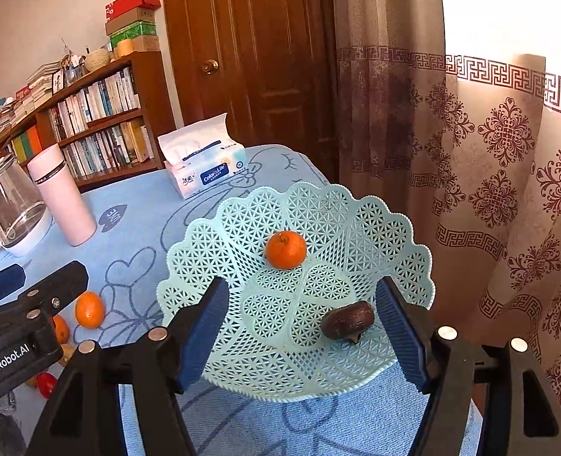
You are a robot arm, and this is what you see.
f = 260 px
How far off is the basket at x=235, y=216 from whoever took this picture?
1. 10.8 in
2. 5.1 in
1

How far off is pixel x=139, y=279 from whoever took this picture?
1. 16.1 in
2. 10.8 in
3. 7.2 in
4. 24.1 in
2

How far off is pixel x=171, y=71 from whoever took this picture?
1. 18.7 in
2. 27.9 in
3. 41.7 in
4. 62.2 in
3

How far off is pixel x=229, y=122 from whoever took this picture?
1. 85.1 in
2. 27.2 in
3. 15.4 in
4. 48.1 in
4

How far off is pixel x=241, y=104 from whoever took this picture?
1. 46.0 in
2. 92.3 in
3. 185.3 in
1

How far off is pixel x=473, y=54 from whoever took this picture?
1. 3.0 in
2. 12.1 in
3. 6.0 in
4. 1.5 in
2

